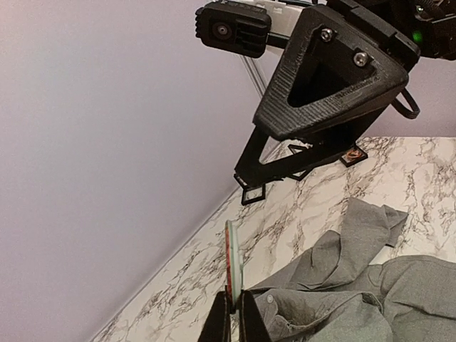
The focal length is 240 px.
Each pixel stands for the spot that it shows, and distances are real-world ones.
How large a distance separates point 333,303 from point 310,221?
28.2 cm

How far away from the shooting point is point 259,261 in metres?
0.480

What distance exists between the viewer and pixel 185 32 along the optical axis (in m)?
0.639

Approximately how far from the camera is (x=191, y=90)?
668 millimetres

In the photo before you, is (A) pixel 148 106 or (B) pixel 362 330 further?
(A) pixel 148 106

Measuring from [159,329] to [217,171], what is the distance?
0.481 meters

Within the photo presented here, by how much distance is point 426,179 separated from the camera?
0.410 metres

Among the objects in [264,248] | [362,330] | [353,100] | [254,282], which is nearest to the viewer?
[353,100]

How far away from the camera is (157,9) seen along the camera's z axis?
22.35 inches

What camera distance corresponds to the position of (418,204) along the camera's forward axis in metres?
0.379

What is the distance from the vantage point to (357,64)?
96 millimetres

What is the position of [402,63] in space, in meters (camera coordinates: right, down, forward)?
(0.092, -0.061, 0.098)

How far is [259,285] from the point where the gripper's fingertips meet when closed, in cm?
35.5

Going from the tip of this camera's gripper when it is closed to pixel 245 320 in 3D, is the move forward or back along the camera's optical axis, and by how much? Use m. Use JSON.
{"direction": "back", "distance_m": 0.024}

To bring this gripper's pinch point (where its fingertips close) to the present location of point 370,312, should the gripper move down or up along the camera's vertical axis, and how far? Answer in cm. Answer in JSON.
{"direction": "down", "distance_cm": 9.6}

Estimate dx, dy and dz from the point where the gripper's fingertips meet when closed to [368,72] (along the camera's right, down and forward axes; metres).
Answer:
(0.063, -0.101, 0.001)

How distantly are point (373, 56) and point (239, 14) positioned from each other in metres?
0.092

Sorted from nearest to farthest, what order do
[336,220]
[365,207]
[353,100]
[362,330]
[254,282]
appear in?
1. [353,100]
2. [362,330]
3. [365,207]
4. [254,282]
5. [336,220]

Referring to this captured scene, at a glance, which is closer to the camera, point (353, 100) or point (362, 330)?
point (353, 100)

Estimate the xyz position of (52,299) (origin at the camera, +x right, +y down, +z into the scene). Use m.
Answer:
(-0.446, 0.308, 0.422)

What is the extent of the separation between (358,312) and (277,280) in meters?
0.202

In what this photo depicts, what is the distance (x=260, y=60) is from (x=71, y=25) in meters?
0.615

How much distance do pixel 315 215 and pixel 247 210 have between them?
19.8 cm

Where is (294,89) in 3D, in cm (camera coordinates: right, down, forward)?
(2.7, -3.7, 9.8)

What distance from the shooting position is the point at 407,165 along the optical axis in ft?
1.549

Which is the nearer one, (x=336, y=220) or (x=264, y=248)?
(x=336, y=220)

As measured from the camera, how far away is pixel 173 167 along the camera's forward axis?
0.644 m
